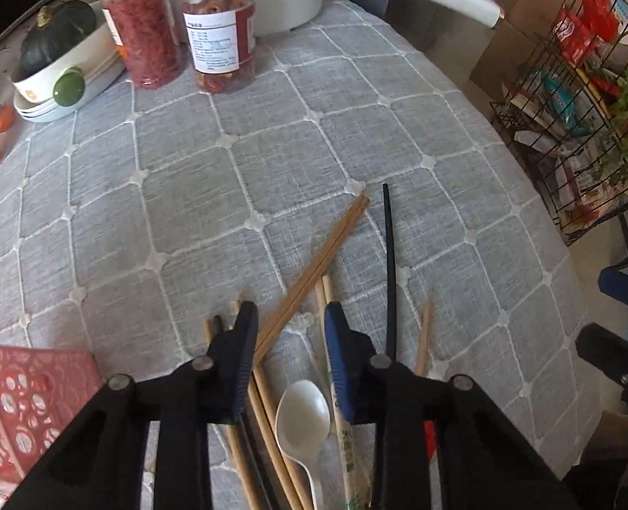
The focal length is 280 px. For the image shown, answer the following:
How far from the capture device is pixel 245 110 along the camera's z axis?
206 millimetres

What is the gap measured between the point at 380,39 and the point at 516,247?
0.896 feet

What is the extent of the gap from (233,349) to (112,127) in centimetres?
23.9

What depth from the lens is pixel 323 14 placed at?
255 mm

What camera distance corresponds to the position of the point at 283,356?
165mm

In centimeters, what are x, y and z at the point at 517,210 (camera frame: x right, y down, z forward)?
(19.8, -4.0, 21.3)

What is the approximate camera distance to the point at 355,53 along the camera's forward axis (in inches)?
9.44

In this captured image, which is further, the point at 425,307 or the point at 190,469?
the point at 425,307

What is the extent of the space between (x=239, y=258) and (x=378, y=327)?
10.2 cm

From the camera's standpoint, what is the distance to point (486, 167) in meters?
0.221

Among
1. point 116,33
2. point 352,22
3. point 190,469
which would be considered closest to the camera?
point 190,469

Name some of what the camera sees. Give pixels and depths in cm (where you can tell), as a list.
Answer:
- white spoon (305, 413): 14.7 cm
- pink basket (17, 395)
- green squash (54, 37)
- black chopstick (388, 264): 18.4 cm

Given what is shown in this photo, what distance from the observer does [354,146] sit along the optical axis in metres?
0.209

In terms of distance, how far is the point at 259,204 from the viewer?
188 mm

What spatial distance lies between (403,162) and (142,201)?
0.207 m

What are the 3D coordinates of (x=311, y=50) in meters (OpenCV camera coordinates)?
(0.002, -0.212, 0.233)

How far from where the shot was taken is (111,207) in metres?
0.172
